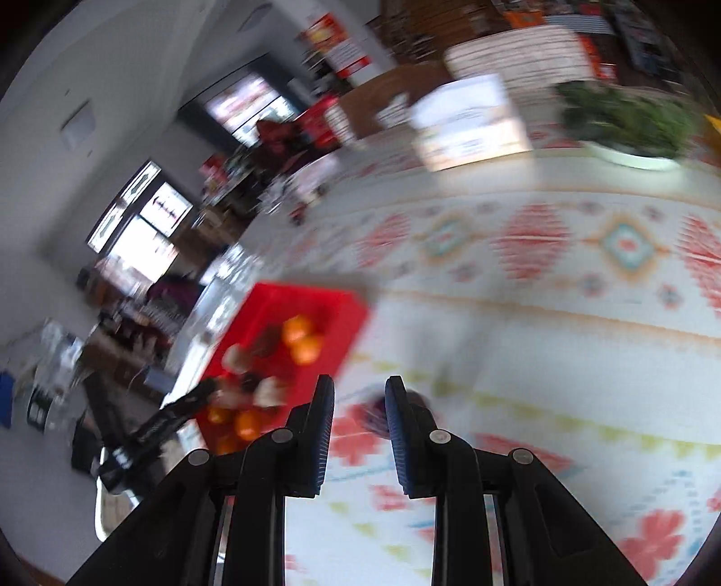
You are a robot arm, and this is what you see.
Tell me which of point 412,417 and point 383,86 is more distant from the lens. Format: JSON
Answer:
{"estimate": "point 383,86"}
Depth estimate for point 432,127, please. (in inches) Format: JSON
Answer:
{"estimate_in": 12}
How far is point 432,127 located from point 412,417? (in inches) Format: JSON
Answer:
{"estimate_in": 14}
